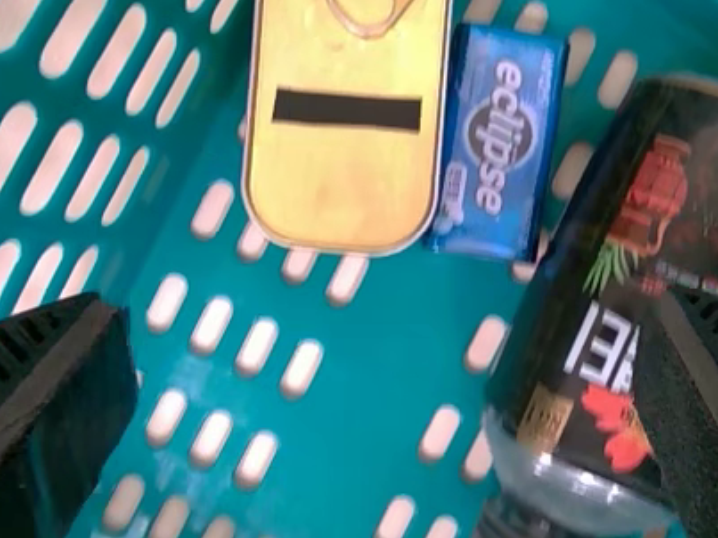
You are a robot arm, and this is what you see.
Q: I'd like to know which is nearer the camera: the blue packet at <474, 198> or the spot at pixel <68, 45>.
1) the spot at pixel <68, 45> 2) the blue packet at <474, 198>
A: 1) the spot at pixel <68, 45>
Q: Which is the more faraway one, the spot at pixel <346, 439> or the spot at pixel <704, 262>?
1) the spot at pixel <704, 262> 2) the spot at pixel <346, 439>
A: 2) the spot at pixel <346, 439>
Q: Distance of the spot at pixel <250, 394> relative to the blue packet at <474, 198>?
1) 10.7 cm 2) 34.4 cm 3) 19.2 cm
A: 1) 10.7 cm
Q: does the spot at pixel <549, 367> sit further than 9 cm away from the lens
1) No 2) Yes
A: 2) Yes
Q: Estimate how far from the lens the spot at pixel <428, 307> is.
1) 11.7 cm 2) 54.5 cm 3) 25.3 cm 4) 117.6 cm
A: 3) 25.3 cm
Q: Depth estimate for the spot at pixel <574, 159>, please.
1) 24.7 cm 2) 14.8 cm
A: 1) 24.7 cm
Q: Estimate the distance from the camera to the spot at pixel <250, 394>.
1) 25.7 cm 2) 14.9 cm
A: 1) 25.7 cm
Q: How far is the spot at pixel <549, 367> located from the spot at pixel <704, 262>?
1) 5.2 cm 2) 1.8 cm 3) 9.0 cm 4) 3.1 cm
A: 1) 5.2 cm
